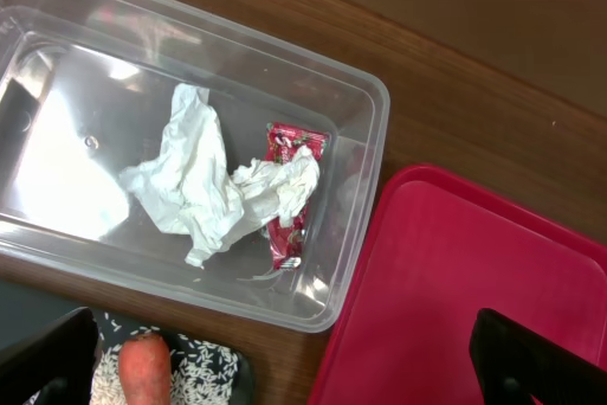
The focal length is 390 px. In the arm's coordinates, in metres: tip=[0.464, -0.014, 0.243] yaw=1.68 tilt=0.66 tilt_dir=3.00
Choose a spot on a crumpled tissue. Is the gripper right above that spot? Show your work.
Crumpled tissue: at (193, 180)
Going straight down, the gripper lands at: (233, 281)
Offset right in the picture: about -0.036 m
Offset up in the picture: about 0.081 m
Picture right, in the arm's axes = (cos(yaw), sin(yaw)) = (cos(1.68), sin(1.68)) = (-0.109, 0.994)
Picture up, in the arm's axes = (-sin(yaw), cos(yaw)) = (-0.994, -0.109)
Move = offset right * picture right + offset up * picture up = -0.036 * (-0.109, 0.994) + 0.081 * (-0.994, -0.109) = (-0.077, -0.045) m
New position = tip + move = (0.464, -0.014) + (-0.077, -0.045) = (0.387, -0.059) m
Length of the move = sqrt((-0.077)^2 + (-0.045)^2) = 0.089 m
Lined up (within 0.02 m)? 0.089 >= 0.02, so no
